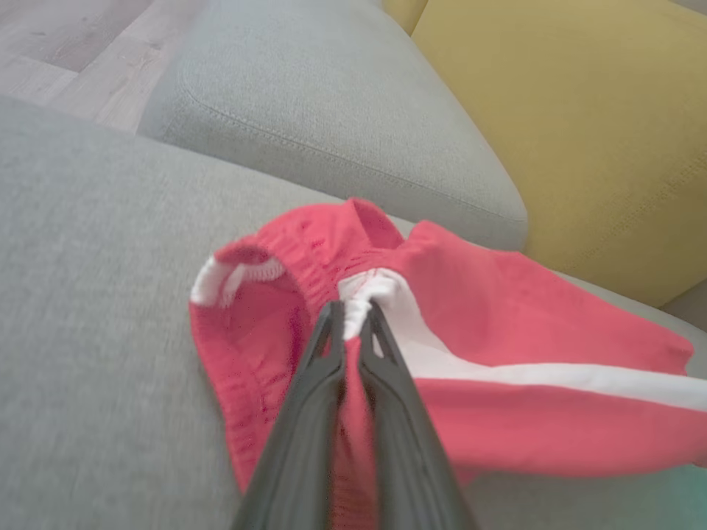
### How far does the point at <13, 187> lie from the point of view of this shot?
16.4 cm.

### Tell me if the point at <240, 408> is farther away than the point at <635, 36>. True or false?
False.

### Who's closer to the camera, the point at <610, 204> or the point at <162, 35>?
The point at <610, 204>.

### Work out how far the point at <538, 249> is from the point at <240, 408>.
60.2 cm.

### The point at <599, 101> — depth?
56.7 cm.

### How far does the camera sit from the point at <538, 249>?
60.7 cm.

